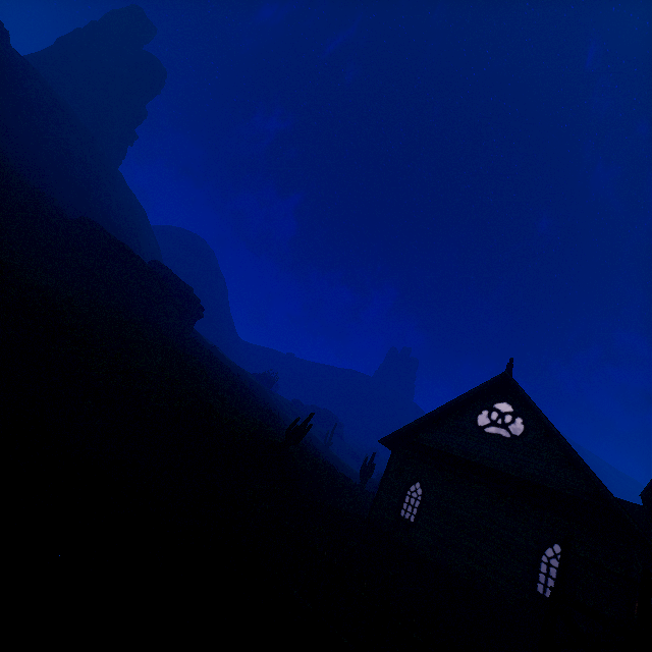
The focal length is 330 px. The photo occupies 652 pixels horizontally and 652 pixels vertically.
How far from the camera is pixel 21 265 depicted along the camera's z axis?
2020 cm

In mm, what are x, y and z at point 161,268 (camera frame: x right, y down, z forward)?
(-21970, -7686, 43531)

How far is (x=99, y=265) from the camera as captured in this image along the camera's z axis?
1125 inches

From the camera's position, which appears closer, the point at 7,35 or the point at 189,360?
the point at 189,360

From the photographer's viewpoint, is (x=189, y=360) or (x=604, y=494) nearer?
(x=604, y=494)

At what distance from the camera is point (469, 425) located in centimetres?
1680

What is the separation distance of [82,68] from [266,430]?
73685 millimetres

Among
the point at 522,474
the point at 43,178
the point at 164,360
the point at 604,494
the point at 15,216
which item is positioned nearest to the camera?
the point at 604,494

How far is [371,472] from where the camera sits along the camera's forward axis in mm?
30516

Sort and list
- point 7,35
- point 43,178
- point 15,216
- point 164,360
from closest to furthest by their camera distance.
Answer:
point 164,360, point 15,216, point 43,178, point 7,35

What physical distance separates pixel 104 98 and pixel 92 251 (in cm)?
4903

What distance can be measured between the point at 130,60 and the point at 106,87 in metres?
9.47

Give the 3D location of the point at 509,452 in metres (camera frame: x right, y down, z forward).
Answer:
(8.46, 5.83, 14.99)

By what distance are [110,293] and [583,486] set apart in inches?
1256

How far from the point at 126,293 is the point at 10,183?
12702mm

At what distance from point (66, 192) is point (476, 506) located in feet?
181

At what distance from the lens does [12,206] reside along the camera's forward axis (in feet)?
80.1

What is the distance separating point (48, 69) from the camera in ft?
177

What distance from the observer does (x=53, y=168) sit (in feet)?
138

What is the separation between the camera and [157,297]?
34844 mm

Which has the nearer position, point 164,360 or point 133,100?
point 164,360

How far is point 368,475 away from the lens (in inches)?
1203

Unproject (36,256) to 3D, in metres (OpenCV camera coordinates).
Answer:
(-19.99, -4.81, 22.48)
